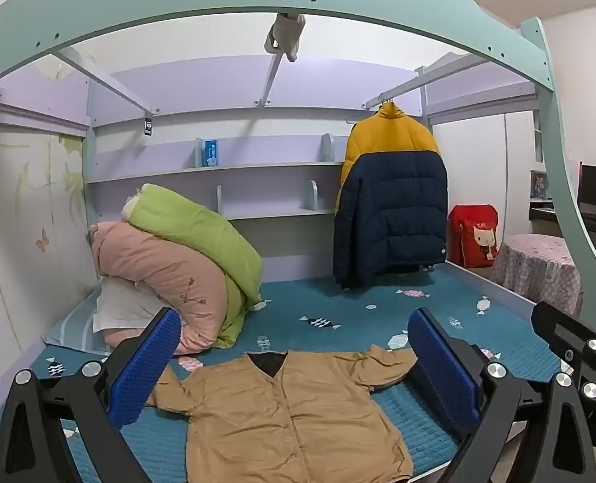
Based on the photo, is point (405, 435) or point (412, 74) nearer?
point (405, 435)

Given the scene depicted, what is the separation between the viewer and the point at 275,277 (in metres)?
1.549

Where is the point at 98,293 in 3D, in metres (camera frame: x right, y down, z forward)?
(-0.978, 0.268, 1.123)

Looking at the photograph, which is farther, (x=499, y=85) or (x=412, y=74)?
(x=412, y=74)

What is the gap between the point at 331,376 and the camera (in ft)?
2.468

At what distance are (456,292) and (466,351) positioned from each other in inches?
54.70

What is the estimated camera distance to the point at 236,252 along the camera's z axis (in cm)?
106.5

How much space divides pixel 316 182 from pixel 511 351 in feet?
3.864

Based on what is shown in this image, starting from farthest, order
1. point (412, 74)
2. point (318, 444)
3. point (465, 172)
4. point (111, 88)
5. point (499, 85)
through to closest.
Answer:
point (465, 172), point (412, 74), point (499, 85), point (111, 88), point (318, 444)

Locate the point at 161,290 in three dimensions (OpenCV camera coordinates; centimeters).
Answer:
(-45.8, 16.7, 86.4)

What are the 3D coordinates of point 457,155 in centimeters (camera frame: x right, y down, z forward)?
(109.8, -57.9, 166.1)

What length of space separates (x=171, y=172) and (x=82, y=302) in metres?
0.749

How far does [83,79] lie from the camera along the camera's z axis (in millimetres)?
954

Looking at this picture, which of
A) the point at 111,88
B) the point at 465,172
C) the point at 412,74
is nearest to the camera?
the point at 111,88

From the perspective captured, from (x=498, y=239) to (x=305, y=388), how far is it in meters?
2.035

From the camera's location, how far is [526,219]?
1.647 metres

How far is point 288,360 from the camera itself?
849 mm

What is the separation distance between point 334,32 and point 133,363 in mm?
1755

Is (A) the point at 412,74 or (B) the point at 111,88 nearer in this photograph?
(B) the point at 111,88

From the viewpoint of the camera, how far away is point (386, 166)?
117.9 cm

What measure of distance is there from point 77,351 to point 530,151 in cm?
290.8

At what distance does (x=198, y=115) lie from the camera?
1.276 m

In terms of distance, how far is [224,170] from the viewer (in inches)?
52.13
